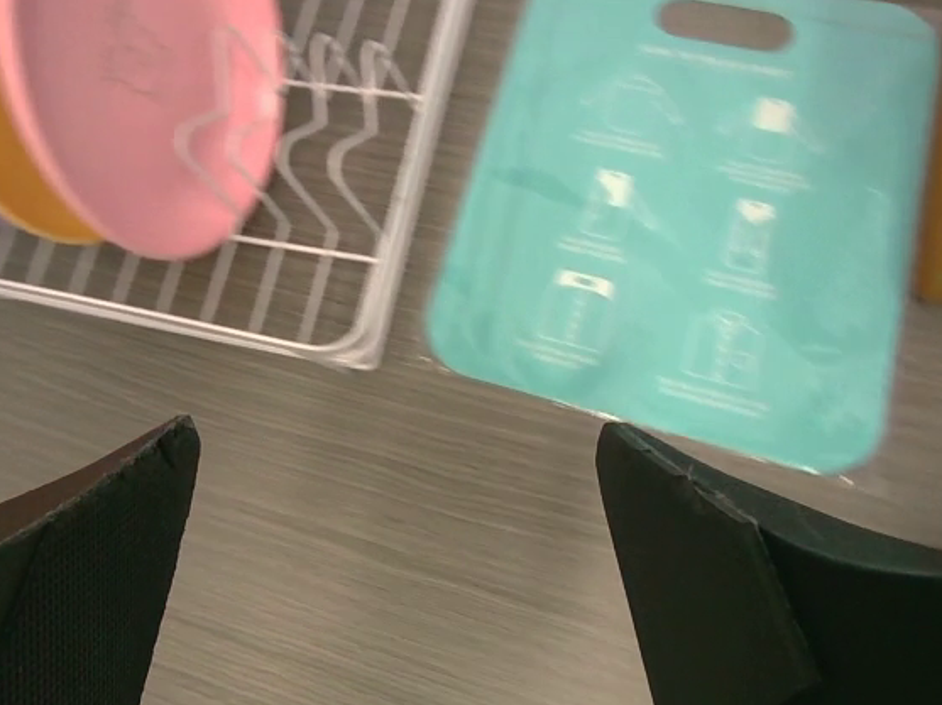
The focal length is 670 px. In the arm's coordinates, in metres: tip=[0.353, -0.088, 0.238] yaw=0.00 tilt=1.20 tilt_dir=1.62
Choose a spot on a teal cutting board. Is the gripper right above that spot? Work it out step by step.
Teal cutting board: pixel (689, 203)
Spot straight below the gripper: (455, 521)
Error right in the image: about 0.142 m
Error up in the image: about 0.178 m
Image right, in the arm's axes = (cos(yaw), sin(yaw)) = (cos(0.00), sin(0.00)) = (1.000, 0.000)
Image up, in the arm's axes = (-sin(yaw), cos(yaw)) = (0.000, 1.000)
Move = error right * image right + error up * image up = 0.142 * (1.000, 0.000) + 0.178 * (0.000, 1.000) = (0.142, 0.178) m
Target = tip + move = (0.353, -0.088) + (0.142, 0.178) = (0.495, 0.090) m
Length of the move = sqrt(0.142^2 + 0.178^2) = 0.228 m
Lined up (within 0.02 m)? 0.228 >= 0.02, so no
